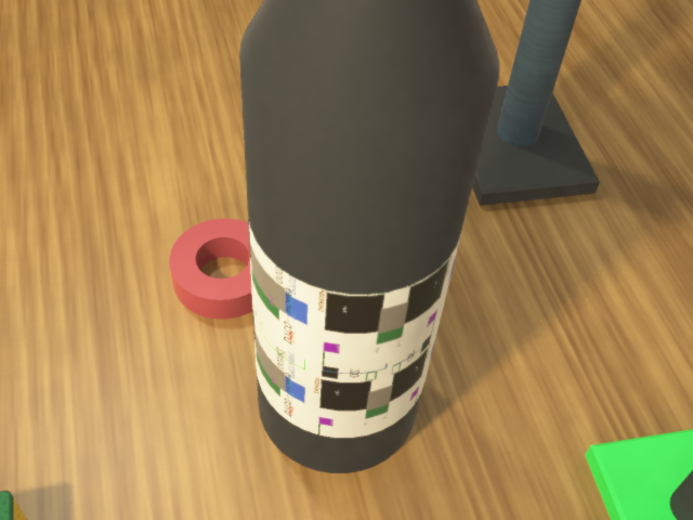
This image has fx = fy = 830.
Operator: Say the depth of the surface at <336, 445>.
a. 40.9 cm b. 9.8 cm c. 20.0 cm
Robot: a
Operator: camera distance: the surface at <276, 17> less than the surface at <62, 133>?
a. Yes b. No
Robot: a
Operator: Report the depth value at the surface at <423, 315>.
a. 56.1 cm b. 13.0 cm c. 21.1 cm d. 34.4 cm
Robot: d
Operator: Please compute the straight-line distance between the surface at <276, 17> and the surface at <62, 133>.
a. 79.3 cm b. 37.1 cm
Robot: b
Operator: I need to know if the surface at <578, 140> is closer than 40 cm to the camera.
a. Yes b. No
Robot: b
